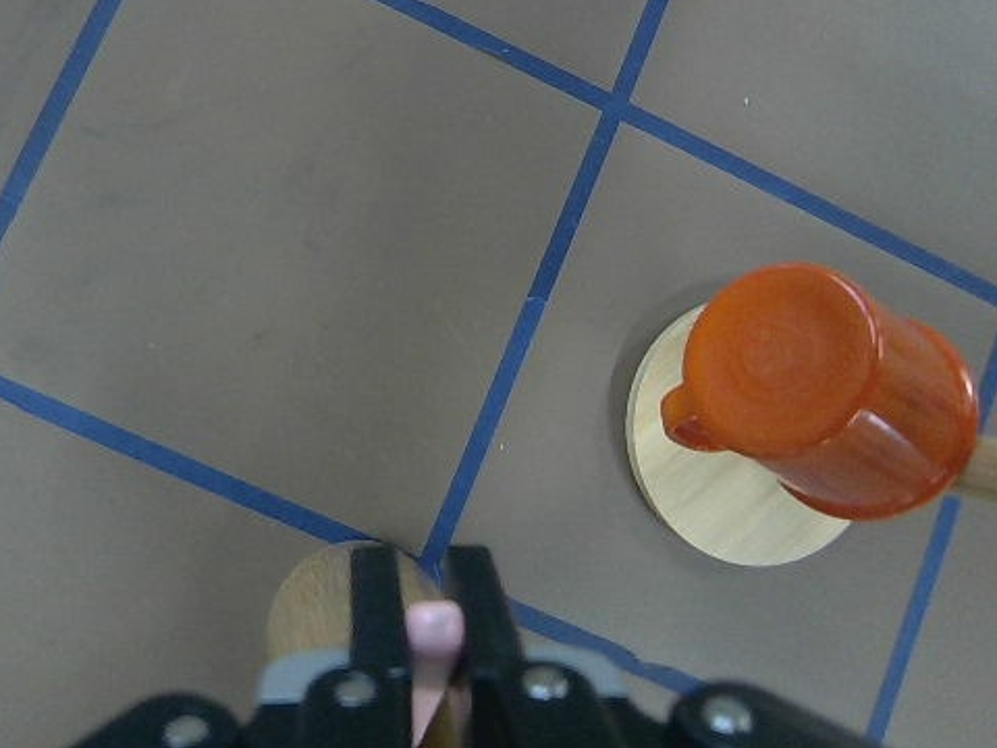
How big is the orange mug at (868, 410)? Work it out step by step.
Physical span ≈ 9.6 cm
Edge pixels: (693, 326), (966, 458)
Span in pixels = √((966 − 693)² + (458 − 326)²) = 303 px
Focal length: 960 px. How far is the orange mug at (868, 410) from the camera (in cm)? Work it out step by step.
Depth = focal length × physical span / span in pixels = 960 × 9.6 / 303 = 30.4 cm
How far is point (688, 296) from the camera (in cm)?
46.6
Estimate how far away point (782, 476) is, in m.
0.33
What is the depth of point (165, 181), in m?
0.44
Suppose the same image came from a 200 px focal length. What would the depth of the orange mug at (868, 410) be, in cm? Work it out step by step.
Depth = focal length × physical span / span in pixels = 200 × 9.6 / 303 = 6.3 cm
